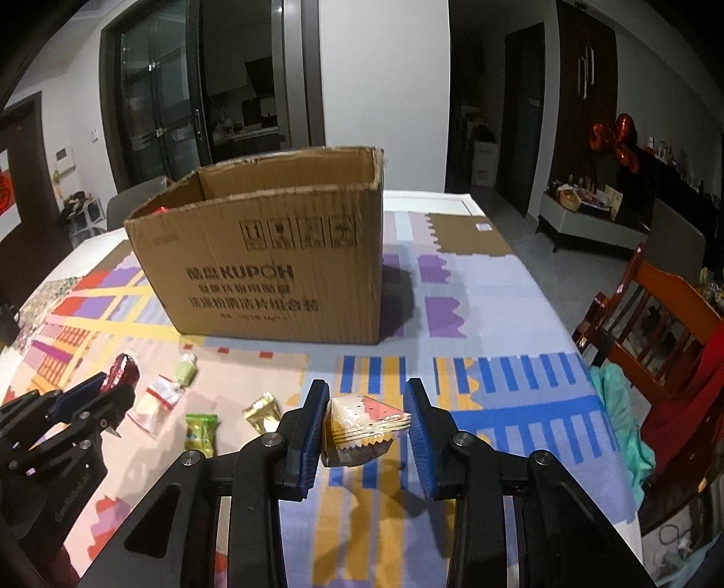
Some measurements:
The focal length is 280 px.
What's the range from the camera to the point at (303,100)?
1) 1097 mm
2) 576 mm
1) 1097 mm
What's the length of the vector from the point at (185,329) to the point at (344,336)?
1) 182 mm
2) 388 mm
1) 182 mm
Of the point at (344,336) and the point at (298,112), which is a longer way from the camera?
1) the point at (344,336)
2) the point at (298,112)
2) the point at (298,112)
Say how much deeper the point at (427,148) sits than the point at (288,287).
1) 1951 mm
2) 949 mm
2) 949 mm
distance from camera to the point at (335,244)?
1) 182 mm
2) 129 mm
1) 182 mm
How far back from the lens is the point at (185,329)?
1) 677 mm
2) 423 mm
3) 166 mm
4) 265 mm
4) 265 mm
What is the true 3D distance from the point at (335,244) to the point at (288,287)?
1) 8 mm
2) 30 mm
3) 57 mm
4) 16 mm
3) 57 mm
